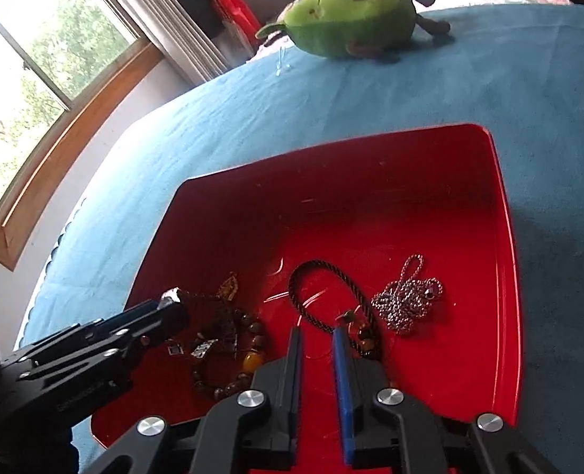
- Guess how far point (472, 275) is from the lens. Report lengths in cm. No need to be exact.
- That's 18cm.
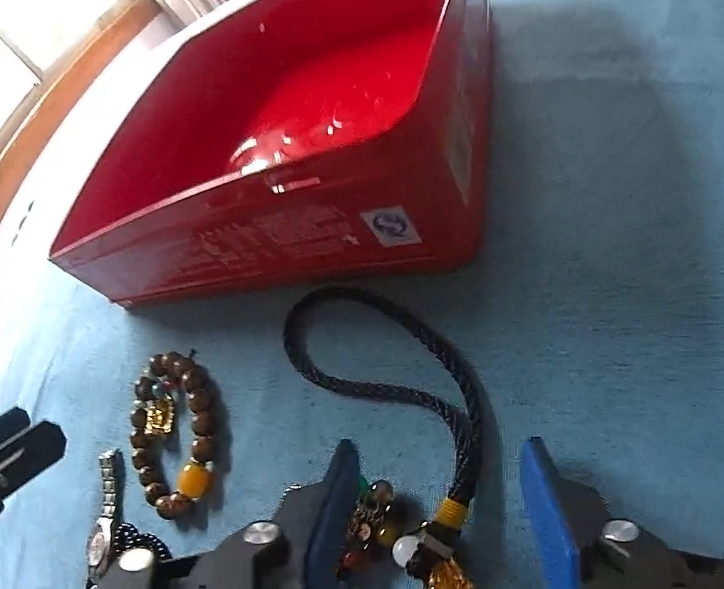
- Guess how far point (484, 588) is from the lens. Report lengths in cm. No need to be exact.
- That's 11cm.
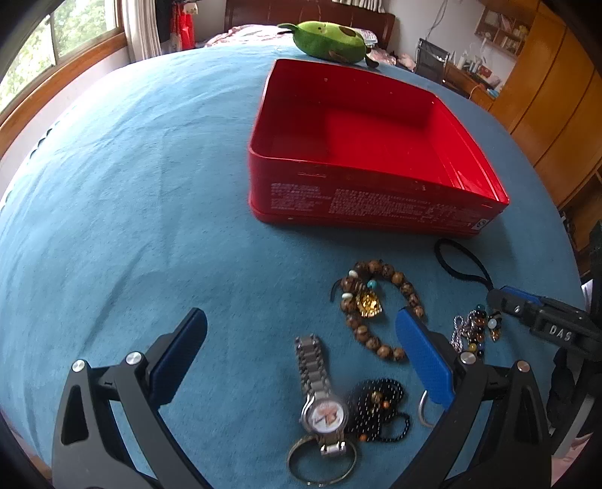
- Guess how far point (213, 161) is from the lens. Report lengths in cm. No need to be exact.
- That's 21cm.
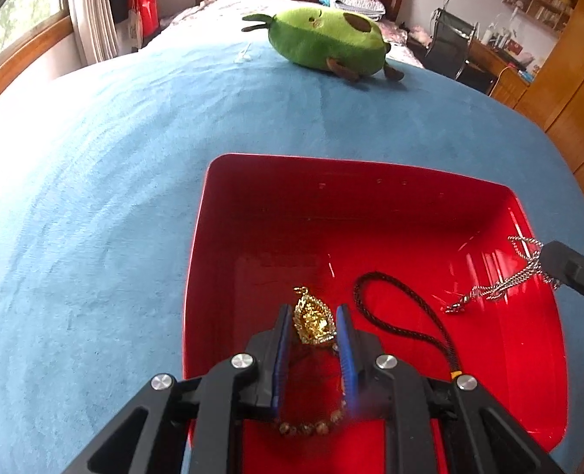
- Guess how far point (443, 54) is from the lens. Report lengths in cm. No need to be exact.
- That's 152cm.
